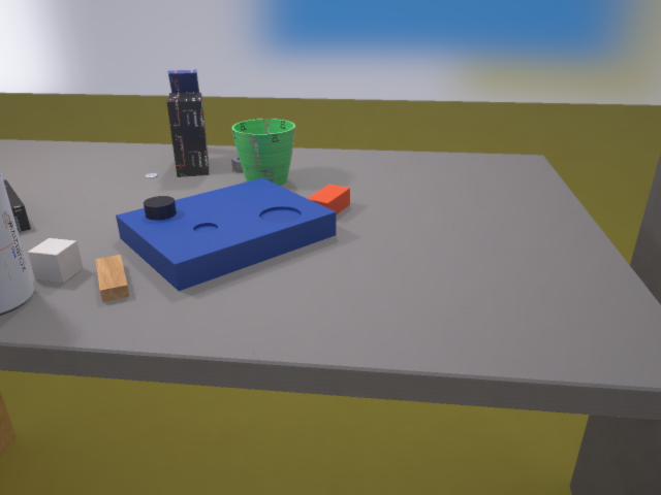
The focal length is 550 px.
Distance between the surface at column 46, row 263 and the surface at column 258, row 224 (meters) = 0.208
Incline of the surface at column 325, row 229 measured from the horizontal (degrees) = 90
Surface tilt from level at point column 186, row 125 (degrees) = 90
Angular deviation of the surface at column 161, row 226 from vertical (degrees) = 90
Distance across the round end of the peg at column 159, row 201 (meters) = 0.034
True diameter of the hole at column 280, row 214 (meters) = 0.047
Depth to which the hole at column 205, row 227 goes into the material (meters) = 0.004
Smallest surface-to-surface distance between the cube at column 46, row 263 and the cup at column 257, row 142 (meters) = 0.268
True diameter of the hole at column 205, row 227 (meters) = 0.026
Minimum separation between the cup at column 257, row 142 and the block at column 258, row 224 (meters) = 0.033
